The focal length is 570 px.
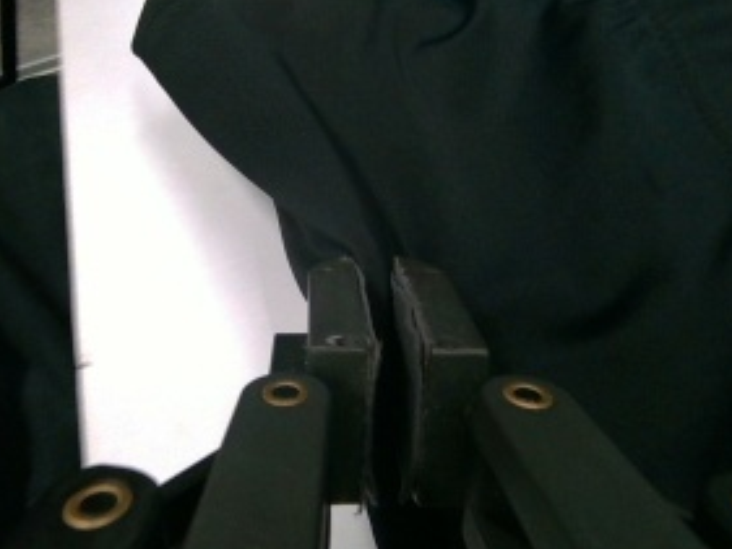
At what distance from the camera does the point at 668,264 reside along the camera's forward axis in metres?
0.097

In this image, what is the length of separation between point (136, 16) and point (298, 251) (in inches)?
4.67

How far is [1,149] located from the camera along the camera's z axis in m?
0.246

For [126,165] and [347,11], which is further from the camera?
[126,165]

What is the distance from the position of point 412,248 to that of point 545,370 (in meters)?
0.032

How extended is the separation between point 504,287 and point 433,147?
3.6cm

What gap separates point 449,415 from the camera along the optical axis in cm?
7.5

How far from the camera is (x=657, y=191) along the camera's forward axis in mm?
101

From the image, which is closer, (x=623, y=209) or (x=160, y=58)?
(x=623, y=209)

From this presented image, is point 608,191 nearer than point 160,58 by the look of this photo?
Yes

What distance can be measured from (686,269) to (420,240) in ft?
0.145

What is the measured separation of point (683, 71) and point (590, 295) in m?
0.047

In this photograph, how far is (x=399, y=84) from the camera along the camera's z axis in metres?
0.131

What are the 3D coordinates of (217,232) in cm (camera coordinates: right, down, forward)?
(-4.0, -1.1, 15.0)

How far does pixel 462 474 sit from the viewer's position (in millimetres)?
78

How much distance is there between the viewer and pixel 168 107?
17.0 cm

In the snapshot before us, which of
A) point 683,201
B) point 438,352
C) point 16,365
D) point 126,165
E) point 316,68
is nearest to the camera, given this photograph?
point 438,352

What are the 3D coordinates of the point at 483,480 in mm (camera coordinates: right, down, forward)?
(14, 25, 72)

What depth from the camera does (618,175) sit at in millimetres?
104

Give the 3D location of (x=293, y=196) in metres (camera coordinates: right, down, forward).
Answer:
(-0.016, -0.017, 0.121)

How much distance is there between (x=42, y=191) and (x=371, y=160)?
0.605ft

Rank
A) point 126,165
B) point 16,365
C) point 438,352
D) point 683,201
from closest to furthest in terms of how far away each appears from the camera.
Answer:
point 438,352
point 683,201
point 126,165
point 16,365

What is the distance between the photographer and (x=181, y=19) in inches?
5.32
